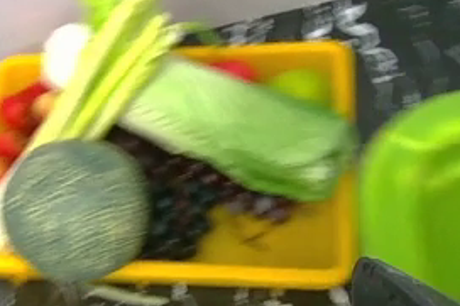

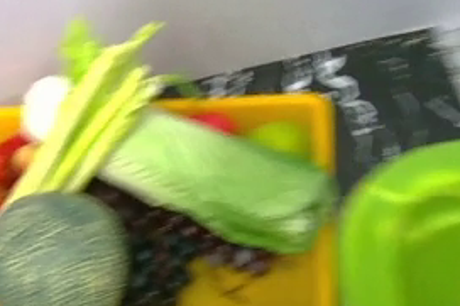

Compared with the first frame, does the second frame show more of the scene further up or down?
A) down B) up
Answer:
B
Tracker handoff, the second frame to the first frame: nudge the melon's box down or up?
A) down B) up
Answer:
B
